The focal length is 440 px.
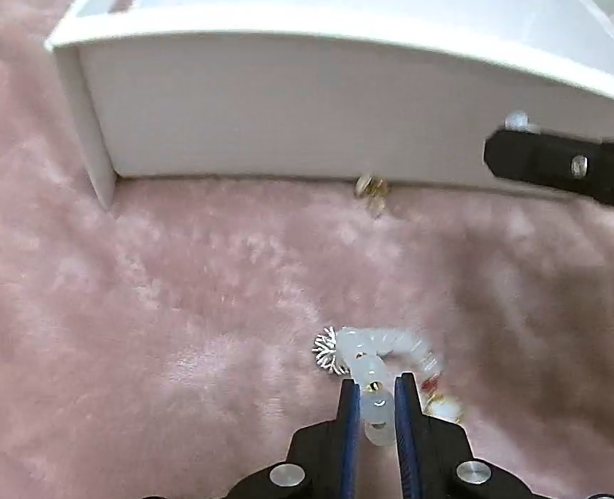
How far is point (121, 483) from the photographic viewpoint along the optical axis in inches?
5.14

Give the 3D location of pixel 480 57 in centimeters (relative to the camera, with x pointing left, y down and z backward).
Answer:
(-6.2, -7.3, -14.3)

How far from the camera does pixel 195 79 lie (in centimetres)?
16.3

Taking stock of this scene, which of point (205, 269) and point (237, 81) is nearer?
point (237, 81)

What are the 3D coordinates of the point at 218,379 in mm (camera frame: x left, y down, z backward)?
(35, 49, -159)

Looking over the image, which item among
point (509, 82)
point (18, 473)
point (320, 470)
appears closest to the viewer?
point (320, 470)

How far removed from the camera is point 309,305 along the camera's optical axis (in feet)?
0.599

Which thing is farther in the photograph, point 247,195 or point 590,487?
point 247,195

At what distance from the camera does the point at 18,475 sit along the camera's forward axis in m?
0.122

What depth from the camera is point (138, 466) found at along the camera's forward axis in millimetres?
135

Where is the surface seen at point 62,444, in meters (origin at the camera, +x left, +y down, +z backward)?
(0.095, 0.069, -0.133)

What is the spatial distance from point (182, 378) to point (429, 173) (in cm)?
15.6

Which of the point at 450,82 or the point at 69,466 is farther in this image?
the point at 450,82

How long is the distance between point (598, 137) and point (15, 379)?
0.297m

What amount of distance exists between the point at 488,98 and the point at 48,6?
1.132 ft

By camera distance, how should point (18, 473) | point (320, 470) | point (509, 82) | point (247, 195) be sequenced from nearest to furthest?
1. point (320, 470)
2. point (18, 473)
3. point (509, 82)
4. point (247, 195)

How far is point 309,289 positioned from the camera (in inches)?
7.35

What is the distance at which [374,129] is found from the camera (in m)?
0.192

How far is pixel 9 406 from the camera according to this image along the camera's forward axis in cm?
13.5

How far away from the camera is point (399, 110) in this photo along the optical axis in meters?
0.181

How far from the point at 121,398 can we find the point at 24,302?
6.3 cm

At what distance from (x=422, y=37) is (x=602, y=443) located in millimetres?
188

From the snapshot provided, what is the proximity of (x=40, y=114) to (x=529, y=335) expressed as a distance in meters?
0.294
